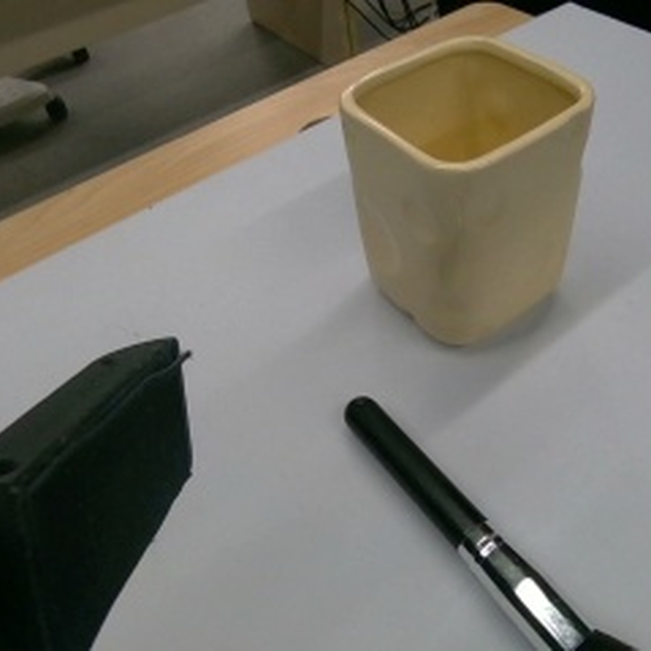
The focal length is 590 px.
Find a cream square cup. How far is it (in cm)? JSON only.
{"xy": [470, 191], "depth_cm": 20.5}
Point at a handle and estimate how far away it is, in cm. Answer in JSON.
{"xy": [416, 476], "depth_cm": 23.0}
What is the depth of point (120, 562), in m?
0.075
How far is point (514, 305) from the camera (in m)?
0.273
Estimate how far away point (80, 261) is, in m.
0.348
